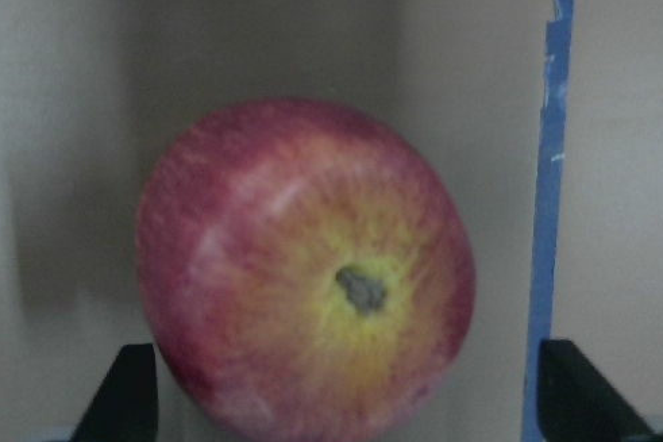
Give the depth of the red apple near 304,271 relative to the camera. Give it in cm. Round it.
12

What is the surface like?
Plain greyish-beige, with blue tape.

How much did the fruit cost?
I can't tell its price from the photo.

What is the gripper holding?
Nothing; its jaws are open.

